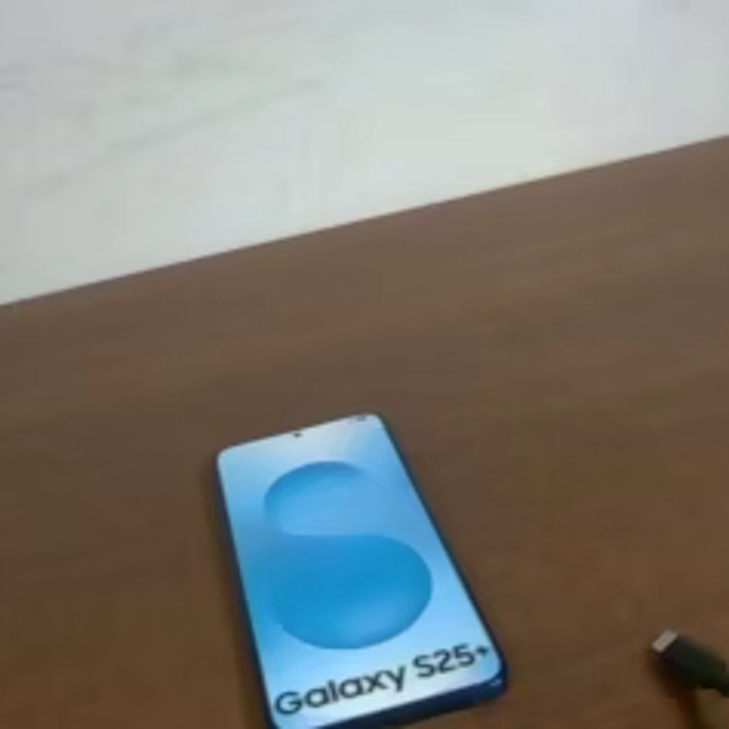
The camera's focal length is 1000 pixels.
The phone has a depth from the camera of 32.6 cm.
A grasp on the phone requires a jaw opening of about 7.4 cm.
